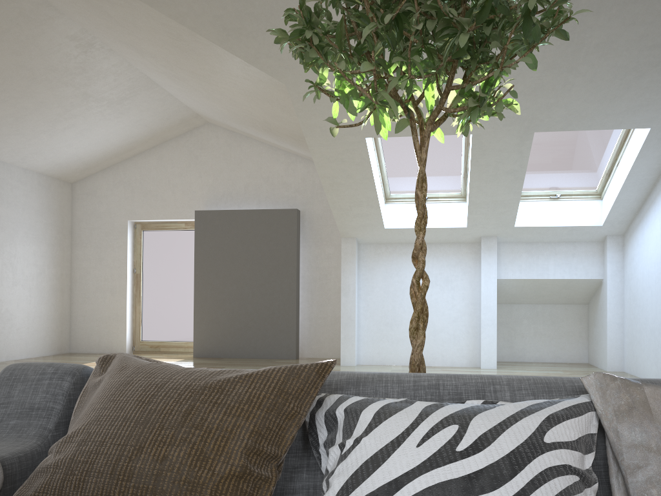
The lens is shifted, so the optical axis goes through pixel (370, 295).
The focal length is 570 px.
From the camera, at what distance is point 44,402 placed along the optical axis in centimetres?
124

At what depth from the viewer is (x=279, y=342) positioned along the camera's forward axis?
28.0 feet

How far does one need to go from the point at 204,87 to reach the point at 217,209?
2.72 m

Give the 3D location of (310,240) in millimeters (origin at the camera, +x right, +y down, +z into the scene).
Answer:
(-923, -846, 8818)

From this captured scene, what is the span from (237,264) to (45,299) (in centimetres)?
303

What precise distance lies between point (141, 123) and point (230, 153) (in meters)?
1.35

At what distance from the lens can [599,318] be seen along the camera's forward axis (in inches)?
299

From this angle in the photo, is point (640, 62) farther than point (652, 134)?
No

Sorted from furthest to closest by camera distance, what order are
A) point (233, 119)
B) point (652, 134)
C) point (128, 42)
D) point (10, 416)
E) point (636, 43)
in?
point (233, 119)
point (128, 42)
point (652, 134)
point (636, 43)
point (10, 416)

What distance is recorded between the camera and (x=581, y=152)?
6.35 metres

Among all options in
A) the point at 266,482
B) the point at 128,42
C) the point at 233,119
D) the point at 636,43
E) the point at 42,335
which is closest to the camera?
the point at 266,482

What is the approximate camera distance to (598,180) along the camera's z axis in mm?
6819

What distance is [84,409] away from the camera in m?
1.16

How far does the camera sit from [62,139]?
7.96 m

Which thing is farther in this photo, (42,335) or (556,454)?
(42,335)

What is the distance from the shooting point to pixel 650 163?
5.83 meters

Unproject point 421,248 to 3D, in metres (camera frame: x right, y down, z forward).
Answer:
(0.14, -0.13, 1.63)

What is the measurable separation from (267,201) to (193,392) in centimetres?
815

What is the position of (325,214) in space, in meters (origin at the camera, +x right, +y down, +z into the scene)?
(-0.69, -1.24, 8.79)

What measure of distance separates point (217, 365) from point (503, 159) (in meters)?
4.48

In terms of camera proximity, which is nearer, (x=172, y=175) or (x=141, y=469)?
(x=141, y=469)

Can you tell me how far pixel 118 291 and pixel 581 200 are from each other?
23.3 ft

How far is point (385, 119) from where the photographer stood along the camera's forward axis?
152 centimetres
